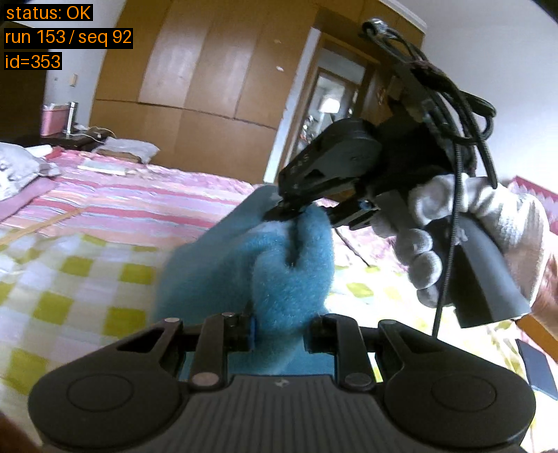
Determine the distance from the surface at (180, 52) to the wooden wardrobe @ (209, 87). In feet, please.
1.4 ft
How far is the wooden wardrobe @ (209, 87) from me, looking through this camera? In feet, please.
5.8 ft
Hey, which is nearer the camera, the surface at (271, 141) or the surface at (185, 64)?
the surface at (185, 64)
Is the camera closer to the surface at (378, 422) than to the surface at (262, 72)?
yes
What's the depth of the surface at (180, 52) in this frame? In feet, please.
5.1 ft
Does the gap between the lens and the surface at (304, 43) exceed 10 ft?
no
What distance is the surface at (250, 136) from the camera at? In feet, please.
6.7 ft
